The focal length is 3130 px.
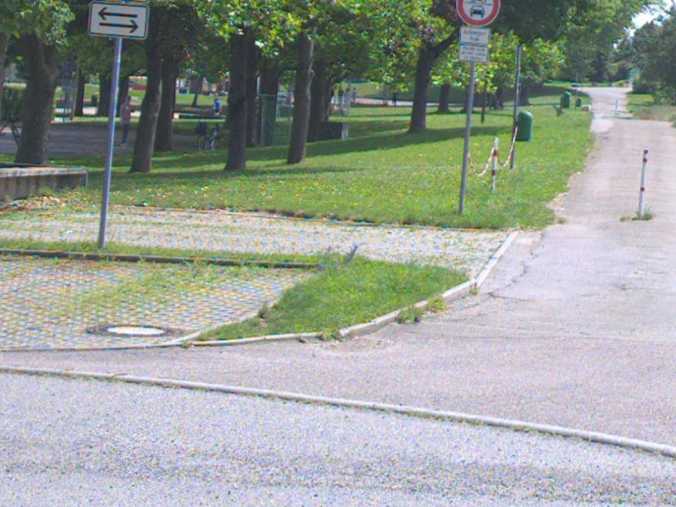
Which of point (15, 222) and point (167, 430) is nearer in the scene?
point (167, 430)

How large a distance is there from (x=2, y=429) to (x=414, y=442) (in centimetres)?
225

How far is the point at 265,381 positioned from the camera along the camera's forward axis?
20.2 metres

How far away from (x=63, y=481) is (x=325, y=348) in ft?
30.7

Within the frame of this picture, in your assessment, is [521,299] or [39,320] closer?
[39,320]

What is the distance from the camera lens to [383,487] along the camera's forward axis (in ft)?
46.7

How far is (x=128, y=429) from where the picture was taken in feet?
56.4

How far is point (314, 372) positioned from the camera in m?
21.0

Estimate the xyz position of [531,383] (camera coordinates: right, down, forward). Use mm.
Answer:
(1258, 841, 20292)

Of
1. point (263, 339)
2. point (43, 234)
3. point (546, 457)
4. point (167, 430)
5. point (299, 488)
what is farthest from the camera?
point (43, 234)

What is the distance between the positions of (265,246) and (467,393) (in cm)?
1472

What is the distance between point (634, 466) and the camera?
15.6 meters

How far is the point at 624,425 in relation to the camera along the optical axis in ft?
57.4

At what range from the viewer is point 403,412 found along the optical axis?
18.4 metres

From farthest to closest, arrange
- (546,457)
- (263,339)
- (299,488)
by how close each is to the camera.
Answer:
(263,339) > (546,457) > (299,488)

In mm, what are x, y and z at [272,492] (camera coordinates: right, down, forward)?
(-296, 1075, 14153)

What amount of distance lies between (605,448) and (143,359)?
22.0 ft

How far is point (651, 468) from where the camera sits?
50.6ft

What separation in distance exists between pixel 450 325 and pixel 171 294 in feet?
8.55

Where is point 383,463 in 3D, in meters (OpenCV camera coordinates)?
(0.23, 1.04, 15.61)

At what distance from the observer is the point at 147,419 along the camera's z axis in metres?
17.8

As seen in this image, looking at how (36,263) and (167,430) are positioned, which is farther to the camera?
(36,263)

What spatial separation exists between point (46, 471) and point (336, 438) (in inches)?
94.6
